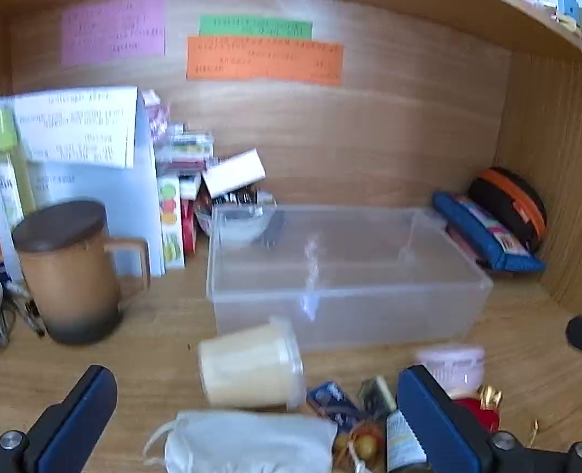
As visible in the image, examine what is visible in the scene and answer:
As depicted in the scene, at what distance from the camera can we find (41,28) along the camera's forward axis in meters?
0.294

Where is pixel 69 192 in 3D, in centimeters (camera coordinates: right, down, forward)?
(-23.8, -5.4, 30.6)

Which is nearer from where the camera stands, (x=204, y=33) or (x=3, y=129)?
(x=3, y=129)

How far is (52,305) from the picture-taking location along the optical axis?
0.222 m

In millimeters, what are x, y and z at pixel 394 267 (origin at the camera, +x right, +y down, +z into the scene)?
(136, 38, 426)

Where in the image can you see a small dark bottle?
[402, 449]

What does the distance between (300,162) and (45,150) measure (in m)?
0.336

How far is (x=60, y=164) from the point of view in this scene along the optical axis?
0.290 metres

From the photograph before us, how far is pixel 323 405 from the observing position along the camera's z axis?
23.2cm

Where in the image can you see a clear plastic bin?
(347,295)

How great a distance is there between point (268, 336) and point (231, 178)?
0.773ft

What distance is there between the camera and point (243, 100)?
424mm

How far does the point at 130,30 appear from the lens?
340 mm

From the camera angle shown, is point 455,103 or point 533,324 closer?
point 533,324

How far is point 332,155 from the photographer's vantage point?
487 mm

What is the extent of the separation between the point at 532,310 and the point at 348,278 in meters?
0.274

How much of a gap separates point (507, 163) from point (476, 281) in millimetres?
337

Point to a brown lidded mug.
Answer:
(74, 274)

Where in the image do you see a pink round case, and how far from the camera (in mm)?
(453,362), 217 mm

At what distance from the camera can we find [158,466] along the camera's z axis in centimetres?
17.2

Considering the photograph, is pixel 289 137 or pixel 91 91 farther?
pixel 289 137

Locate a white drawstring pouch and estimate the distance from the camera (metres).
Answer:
(251, 471), 0.134 metres
